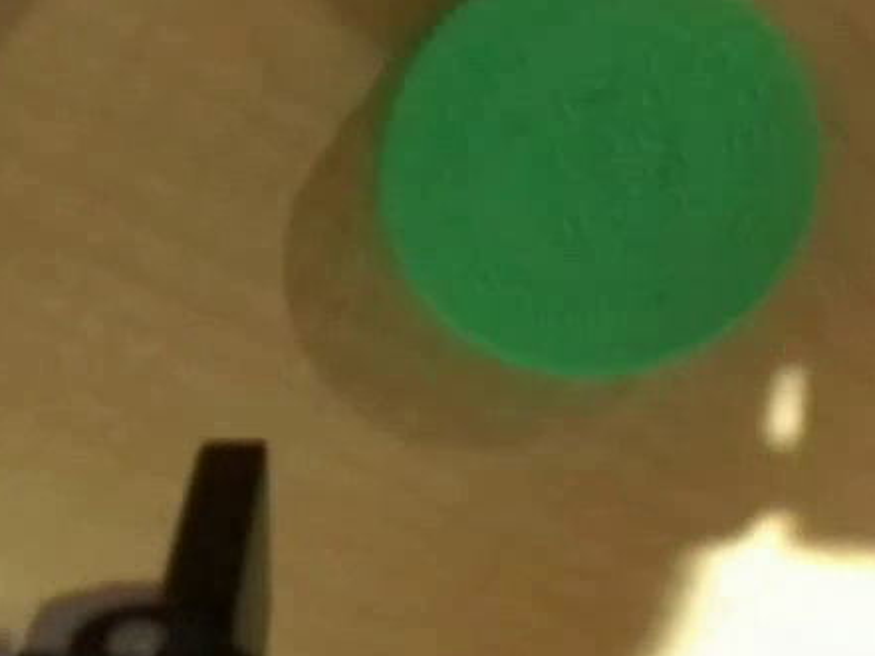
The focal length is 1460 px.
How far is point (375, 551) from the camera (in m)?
0.23
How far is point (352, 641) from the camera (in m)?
0.24
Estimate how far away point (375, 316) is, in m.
0.22
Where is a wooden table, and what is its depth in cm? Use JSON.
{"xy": [137, 268], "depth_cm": 21.5}
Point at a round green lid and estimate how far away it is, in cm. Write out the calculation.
Location: (600, 163)
Endpoints: (437, 323), (754, 6)
Size in pixels = sqrt((754 - 437)**2 + (323 - 6)**2) = 448 px
True size ~ 6.0 cm
Distance from the camera = focal length * true size / size in pixels = 1460 * 6.0 / 448 = 19.6 cm
